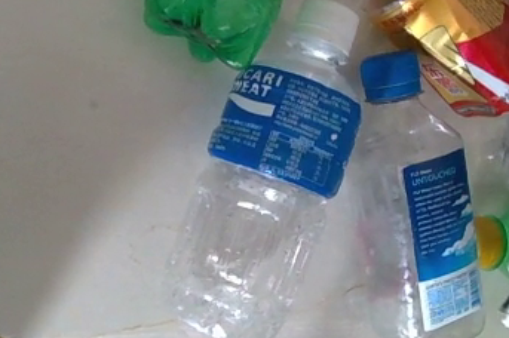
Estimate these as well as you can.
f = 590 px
- How far is the yellow cap at pixel [493, 239] from the white-capped bottle at pixel [285, 135]?
- Somewhere around 156 mm.
- Quick check: width of the white-capped bottle at pixel [285, 135]?
- 60 mm, roughly.
- Work out how far the yellow cap at pixel [493, 239] is from the camera's viewpoint.
- Approximately 334 mm.
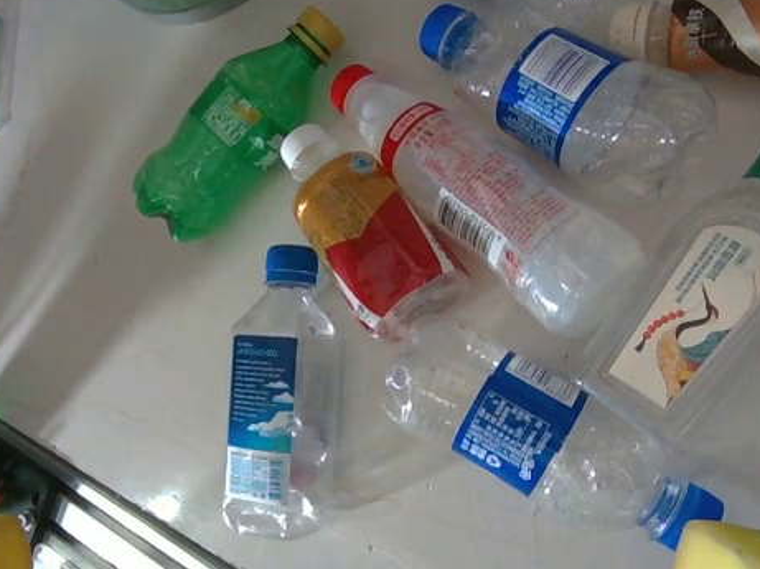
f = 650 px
- How far is the blue-capped bottle at pixel [286, 342] from the green bottle at pixel [190, 185]?
- Somewhere around 121 mm.
- Quick check: width of the blue-capped bottle at pixel [286, 342]?
- 60 mm, roughly.
- Work out how far the blue-capped bottle at pixel [286, 342] is from the camera's viewpoint.
- Approximately 349 mm.
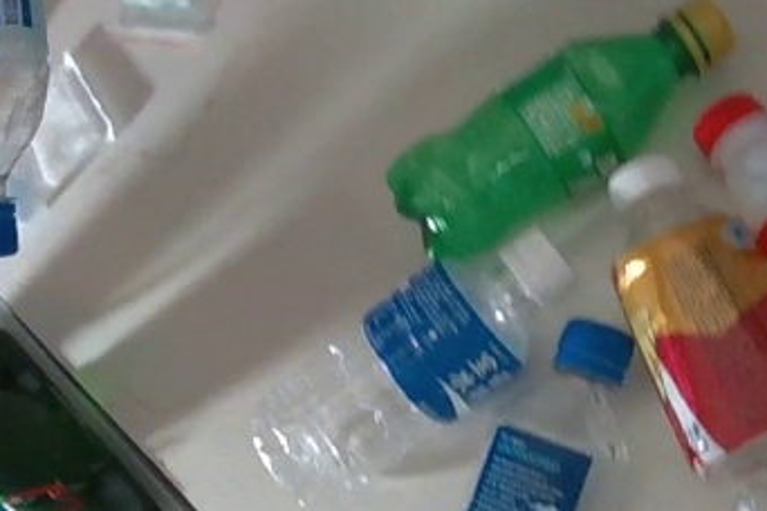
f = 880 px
- Work out how far the green bottle at pixel [546, 140] is from the camera's viewpoint.
- Approximately 381 mm.
